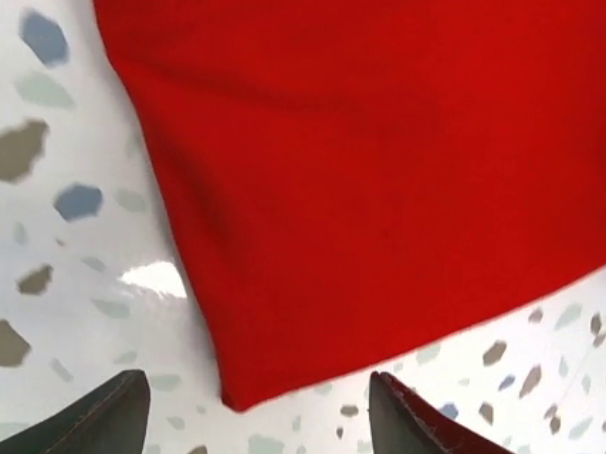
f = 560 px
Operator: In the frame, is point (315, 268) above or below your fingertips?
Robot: above
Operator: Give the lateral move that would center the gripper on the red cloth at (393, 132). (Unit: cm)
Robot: right: 5.1
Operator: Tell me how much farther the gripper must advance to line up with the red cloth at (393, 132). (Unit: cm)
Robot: 11.1
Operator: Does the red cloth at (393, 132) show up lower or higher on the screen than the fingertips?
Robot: higher
